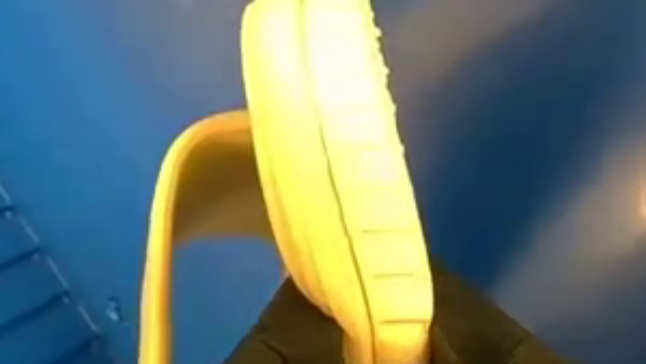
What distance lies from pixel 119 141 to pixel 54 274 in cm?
10.3

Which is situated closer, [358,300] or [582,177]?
[358,300]

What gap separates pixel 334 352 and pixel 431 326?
0.013 metres

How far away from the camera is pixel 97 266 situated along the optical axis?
0.399m

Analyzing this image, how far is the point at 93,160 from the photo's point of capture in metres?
0.378

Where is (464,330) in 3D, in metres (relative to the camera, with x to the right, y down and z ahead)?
(0.015, 0.016, 0.077)

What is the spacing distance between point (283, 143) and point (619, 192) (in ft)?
0.672

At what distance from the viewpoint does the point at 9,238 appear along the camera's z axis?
0.404m

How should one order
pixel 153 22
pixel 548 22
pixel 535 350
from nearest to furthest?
pixel 535 350
pixel 548 22
pixel 153 22

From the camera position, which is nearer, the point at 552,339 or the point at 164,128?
the point at 552,339

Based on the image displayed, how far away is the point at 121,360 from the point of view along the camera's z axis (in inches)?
16.07

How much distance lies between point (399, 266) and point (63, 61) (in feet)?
1.080

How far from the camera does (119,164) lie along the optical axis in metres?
0.370

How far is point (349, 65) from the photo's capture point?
0.091m

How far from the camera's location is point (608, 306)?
10.74 inches

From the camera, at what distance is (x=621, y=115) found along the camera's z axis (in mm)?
250

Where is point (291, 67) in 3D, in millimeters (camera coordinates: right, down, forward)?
(-4, -15, 90)
